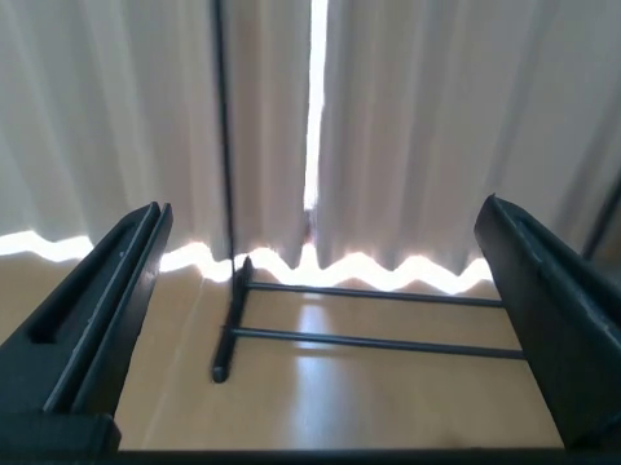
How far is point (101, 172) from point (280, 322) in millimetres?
616

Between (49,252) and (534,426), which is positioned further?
(49,252)

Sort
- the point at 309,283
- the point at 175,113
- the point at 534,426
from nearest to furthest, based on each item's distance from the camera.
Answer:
1. the point at 534,426
2. the point at 175,113
3. the point at 309,283

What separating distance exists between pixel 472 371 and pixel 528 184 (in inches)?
18.34

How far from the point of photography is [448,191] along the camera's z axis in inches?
42.15

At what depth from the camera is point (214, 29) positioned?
2.296 ft

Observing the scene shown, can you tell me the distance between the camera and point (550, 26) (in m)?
0.847

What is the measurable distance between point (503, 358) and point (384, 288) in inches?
12.99

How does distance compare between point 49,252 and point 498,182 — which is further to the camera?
point 49,252

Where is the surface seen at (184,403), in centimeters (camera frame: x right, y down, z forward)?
(-26.3, 35.6, 87.1)

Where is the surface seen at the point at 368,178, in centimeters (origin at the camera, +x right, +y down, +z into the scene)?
(14.1, -13.4, 106.2)

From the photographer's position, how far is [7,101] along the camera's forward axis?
0.985m

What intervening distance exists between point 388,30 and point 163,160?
60.9 cm

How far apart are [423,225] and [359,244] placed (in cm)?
17.9

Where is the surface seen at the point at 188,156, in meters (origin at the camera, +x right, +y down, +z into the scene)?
(-0.314, -0.195, 1.074)

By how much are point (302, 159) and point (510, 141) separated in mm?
476

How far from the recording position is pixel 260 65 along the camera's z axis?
94.4 centimetres

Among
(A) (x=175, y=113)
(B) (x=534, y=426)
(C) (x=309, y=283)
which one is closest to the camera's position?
(B) (x=534, y=426)

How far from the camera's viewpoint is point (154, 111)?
38.41 inches

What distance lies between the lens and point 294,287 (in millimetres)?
1150

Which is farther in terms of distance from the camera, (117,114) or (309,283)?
(309,283)

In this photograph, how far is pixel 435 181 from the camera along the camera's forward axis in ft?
3.500

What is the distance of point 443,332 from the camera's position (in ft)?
3.453
